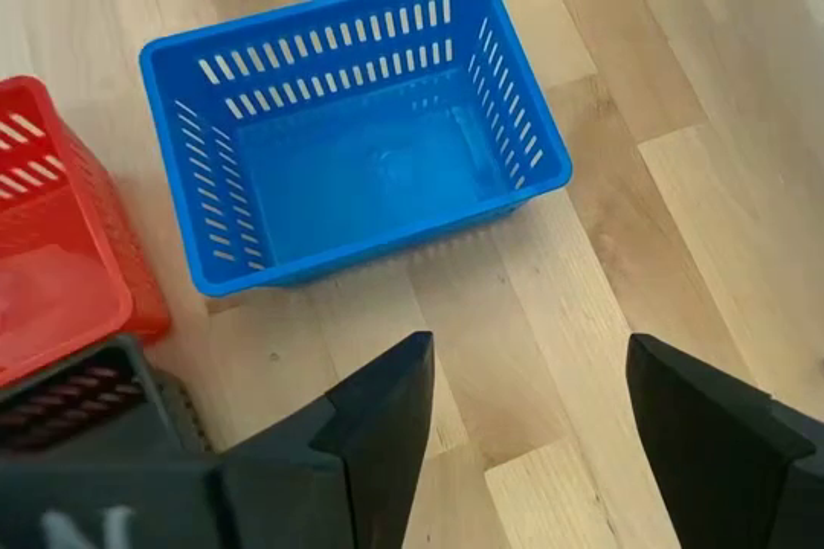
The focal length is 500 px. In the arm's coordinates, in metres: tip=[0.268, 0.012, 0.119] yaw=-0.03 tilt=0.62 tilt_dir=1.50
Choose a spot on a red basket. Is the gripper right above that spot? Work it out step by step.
Red basket: pixel (80, 295)
Going straight down, the gripper lands at: (498, 385)
Error right in the picture ≈ -0.197 m
Error up in the picture ≈ 0.039 m
Picture right, in the arm's axes = (cos(yaw), sin(yaw)) = (cos(-0.03), sin(-0.03)) = (1.000, -0.030)
Picture up, in the arm's axes = (-sin(yaw), cos(yaw)) = (0.030, 1.000)
Move = error right * picture right + error up * picture up = -0.197 * (1.000, -0.030) + 0.039 * (0.030, 1.000) = (-0.196, 0.045) m
Goal = tip + move = (0.268, 0.012) + (-0.196, 0.045) = (0.072, 0.057) m
Distance to move = sqrt((-0.196)^2 + 0.045^2) = 0.201 m
Lined up (within 0.02 m)? 0.201 >= 0.02, so no
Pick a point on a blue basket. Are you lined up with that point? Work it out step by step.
Blue basket: pixel (357, 130)
Going straight down, the gripper lands at: (498, 385)
Error right in the picture ≈ -0.074 m
Error up in the picture ≈ 0.130 m
Picture right, in the arm's axes = (cos(yaw), sin(yaw)) = (cos(-0.03), sin(-0.03)) = (1.000, -0.030)
Picture up, in the arm's axes = (-sin(yaw), cos(yaw)) = (0.030, 1.000)
Move = error right * picture right + error up * picture up = -0.074 * (1.000, -0.030) + 0.130 * (0.030, 1.000) = (-0.070, 0.132) m
Goal = tip + move = (0.268, 0.012) + (-0.070, 0.132) = (0.198, 0.144) m
Distance to move = sqrt((-0.070)^2 + 0.132^2) = 0.149 m
Lined up (within 0.02 m)? 0.149 >= 0.02, so no
